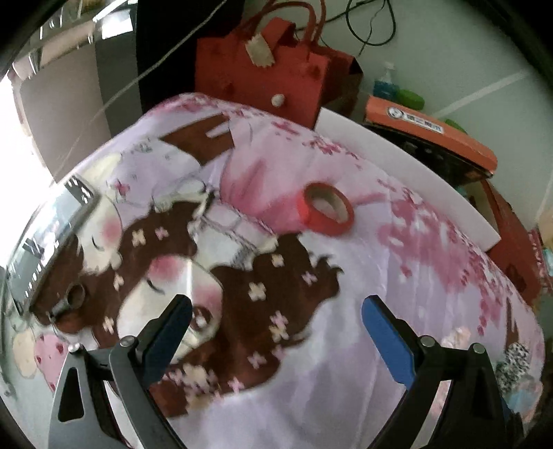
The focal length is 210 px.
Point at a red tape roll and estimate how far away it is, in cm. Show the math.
Location: (319, 197)
Opposite edges: (302, 191), (348, 230)
Span in pixels = √((348 − 302)² + (230 − 191)²) = 60 px
True span ≈ 5.6 cm
Distance from the camera = focal length × true span / span in pixels = 210 × 5.6 / 60 = 19.6 cm
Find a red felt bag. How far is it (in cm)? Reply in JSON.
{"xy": [308, 77], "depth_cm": 25.8}
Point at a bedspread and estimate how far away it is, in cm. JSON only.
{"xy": [277, 362], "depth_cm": 12.4}
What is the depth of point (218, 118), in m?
0.261
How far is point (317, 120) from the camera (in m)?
0.301
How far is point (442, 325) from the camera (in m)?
0.157
